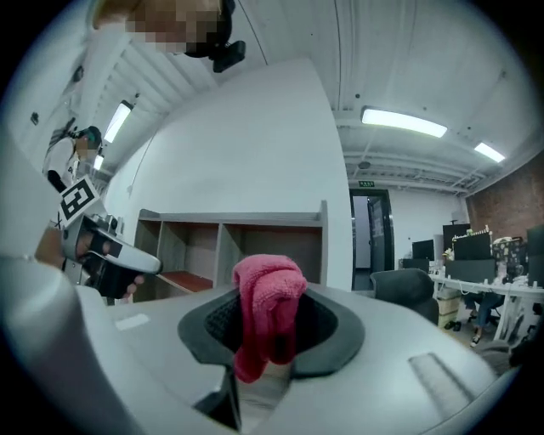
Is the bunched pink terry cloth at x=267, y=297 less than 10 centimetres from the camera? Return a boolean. True
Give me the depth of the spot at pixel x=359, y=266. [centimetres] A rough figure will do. 301 centimetres
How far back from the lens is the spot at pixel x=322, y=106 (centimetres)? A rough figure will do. 50 centimetres
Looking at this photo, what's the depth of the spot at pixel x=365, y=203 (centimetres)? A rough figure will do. 328 centimetres
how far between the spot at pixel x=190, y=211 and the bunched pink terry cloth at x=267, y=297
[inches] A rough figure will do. 25 inches
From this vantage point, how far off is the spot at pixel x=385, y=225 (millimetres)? 2748 millimetres
